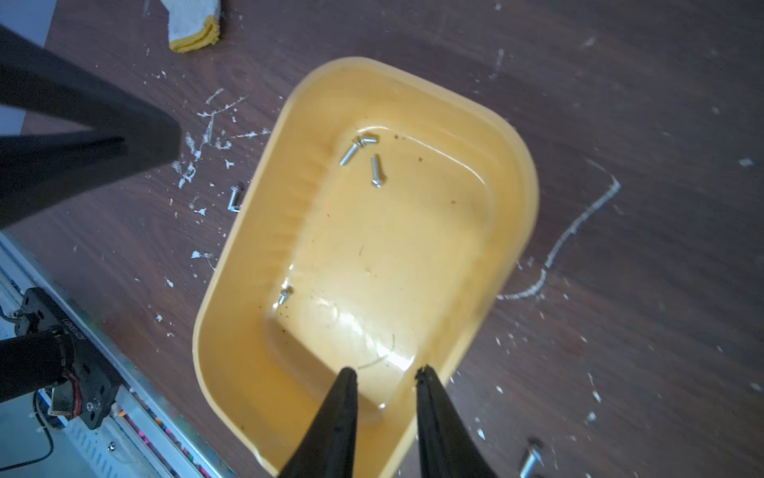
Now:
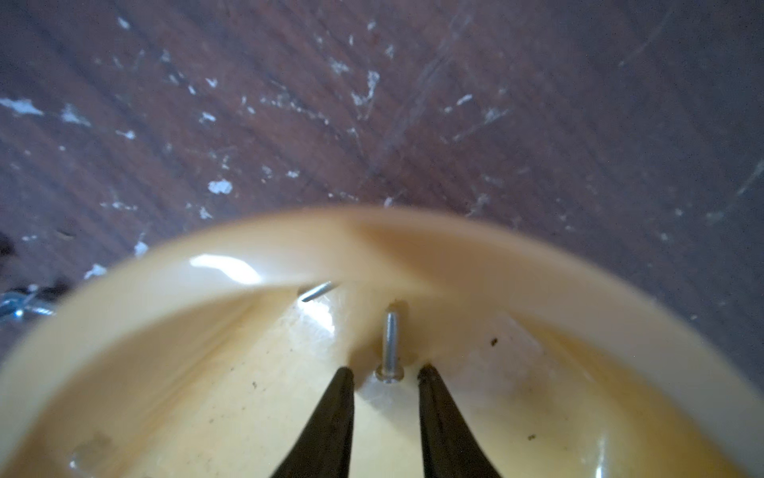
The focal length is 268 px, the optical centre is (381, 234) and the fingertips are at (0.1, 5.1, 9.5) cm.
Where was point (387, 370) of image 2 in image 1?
[375, 180]
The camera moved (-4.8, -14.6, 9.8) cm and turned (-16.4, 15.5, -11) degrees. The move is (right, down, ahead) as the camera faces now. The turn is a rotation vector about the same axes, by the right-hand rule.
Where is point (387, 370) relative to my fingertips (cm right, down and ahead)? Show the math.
In image 1: (375, 180)
Lens distortion: small
Corrected for the turn = (375, 180) rotated by (16.4, -15.5, 11) degrees = (316, 81)
Parallax in y = 81 - 370 = -289 px
Pixels from centre = 81 - 234 = -153 px
Depth = (focal length * move down - pixels from centre * move ahead) / parallax = (268 * (-14.6) - (-153) * 9.8) / (-289) = (-3912.8 - (-1499.4)) / (-289) = -2413.4 / (-289) = 8.4 cm
Right of the camera ~ 0.2 cm
Down from the camera ~ 3.9 cm
From the fingertips = (right, down, depth) - fingertips = (0.2, 3.9, 8.4) - (0.1, 5.1, 9.5) = (0.1, -1.2, -1.1) cm
Between the fingers? maybe
